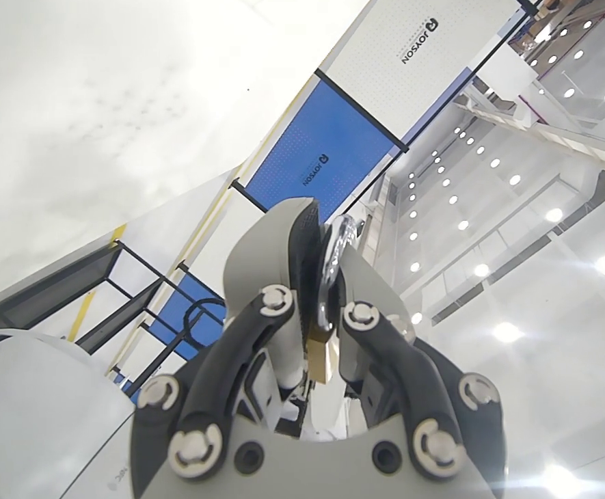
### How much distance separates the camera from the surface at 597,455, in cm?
~557.7 cm.

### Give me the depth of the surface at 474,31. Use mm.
~2401 mm.

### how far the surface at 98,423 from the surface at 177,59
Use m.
~0.478 m.

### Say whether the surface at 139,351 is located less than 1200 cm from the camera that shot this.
Yes.

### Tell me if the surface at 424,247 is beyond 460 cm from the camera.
Yes.

